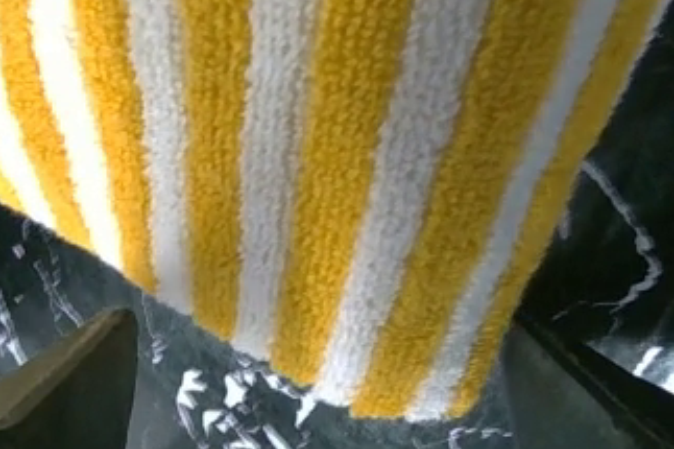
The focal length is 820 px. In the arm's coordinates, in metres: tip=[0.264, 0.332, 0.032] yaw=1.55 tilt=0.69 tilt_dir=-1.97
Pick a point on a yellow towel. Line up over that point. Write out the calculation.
Yellow towel: pixel (280, 1)
Going straight down, the gripper lands at: (385, 264)
Error right in the picture ≈ 0.008 m, ignoring height (the point only appears left of the landing spot because of the viewpoint)
Error up in the picture ≈ 0.068 m
Picture right, in the arm's axes = (cos(yaw), sin(yaw)) = (cos(1.55), sin(1.55)) = (0.021, 1.000)
Picture up, in the arm's axes = (-sin(yaw), cos(yaw)) = (-1.000, 0.021)
Move = error right × picture right + error up × picture up = 0.008 × (0.021, 1.000) + 0.068 × (-1.000, 0.021) = (-0.068, 0.009) m
Goal = tip + move = (0.264, 0.332) + (-0.068, 0.009) = (0.196, 0.341) m
Distance to move = √((-0.068)² + 0.009²) = 0.069 m
Lined up already (within 0.02 m)? 0.069 ≥ 0.02, so no
